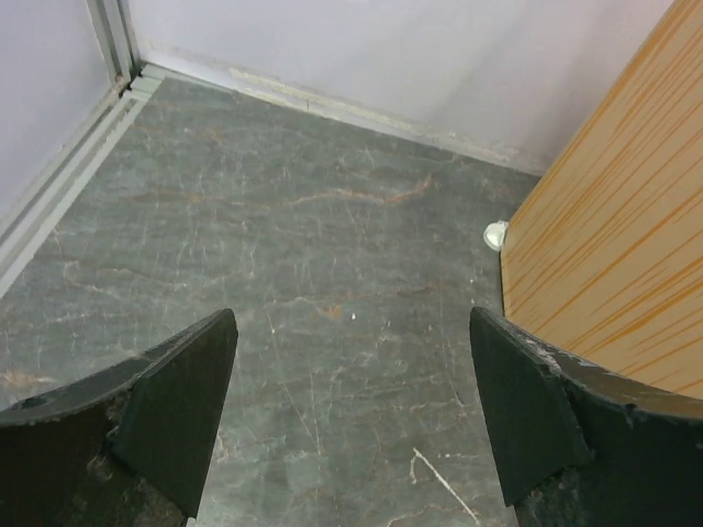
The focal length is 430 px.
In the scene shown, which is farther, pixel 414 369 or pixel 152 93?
pixel 152 93

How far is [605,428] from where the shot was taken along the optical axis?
69 mm

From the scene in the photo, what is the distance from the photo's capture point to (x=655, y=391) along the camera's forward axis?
0.267 feet

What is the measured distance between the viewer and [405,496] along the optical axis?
315mm

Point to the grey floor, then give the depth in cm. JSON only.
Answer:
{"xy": [275, 220], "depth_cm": 43.4}

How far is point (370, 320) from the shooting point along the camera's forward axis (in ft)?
1.28

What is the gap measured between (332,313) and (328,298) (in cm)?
1.6

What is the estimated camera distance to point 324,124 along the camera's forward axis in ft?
1.75

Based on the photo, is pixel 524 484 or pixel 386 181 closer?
pixel 524 484

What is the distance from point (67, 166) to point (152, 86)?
15.5 centimetres

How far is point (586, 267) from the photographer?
0.30 m

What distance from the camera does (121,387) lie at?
0.270 ft

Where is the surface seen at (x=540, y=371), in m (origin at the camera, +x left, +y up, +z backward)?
(-0.039, -0.024, -0.092)

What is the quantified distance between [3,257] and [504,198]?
0.51 metres

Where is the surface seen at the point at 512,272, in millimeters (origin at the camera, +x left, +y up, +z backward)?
(-152, -10, -423)

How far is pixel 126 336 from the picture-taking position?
340 mm

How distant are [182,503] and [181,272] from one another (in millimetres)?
306

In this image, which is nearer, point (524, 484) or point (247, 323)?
point (524, 484)
